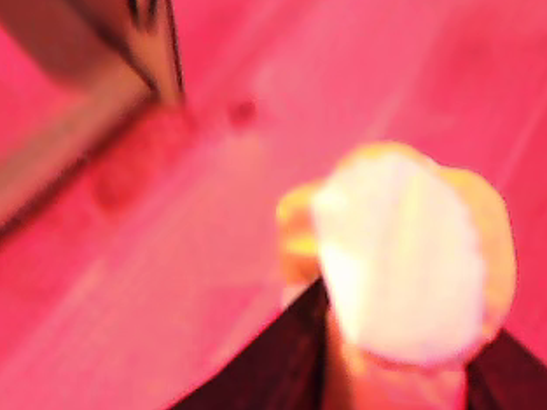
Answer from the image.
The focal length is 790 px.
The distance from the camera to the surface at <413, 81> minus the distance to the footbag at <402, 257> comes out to 7.5 inches.
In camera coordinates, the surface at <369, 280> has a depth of 3.6 inches.
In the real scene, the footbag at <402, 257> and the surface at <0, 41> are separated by 7.6 inches, point to point.
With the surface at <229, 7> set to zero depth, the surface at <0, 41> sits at -2.0 inches.
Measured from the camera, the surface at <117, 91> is 10.2 inches away.
